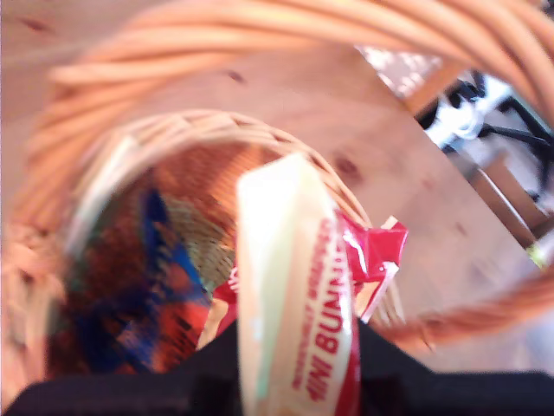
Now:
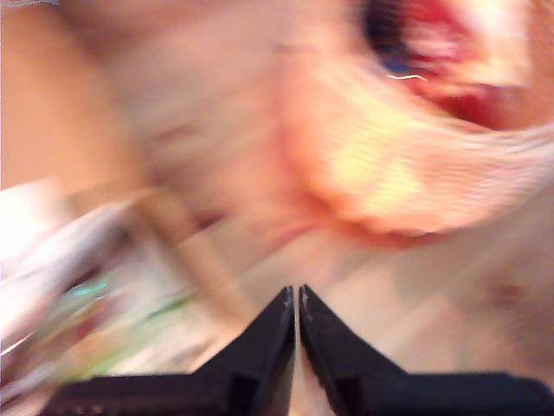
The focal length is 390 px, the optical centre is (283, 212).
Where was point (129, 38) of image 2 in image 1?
out of view
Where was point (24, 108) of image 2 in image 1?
out of view
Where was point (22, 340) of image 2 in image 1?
out of view
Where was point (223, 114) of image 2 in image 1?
out of view
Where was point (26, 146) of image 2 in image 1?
out of view
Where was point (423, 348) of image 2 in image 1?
out of view
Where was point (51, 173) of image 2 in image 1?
out of view
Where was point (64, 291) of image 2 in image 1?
out of view
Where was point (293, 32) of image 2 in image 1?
[26, 193]
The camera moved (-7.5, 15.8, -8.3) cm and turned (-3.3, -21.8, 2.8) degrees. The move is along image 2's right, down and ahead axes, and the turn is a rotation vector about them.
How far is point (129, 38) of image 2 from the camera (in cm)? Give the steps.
Match in image 1: out of view, so can't triangulate
Estimated depth ≈ 38.1 cm
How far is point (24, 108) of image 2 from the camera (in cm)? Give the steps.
Match in image 1: out of view, so can't triangulate
Estimated depth ≈ 27.6 cm
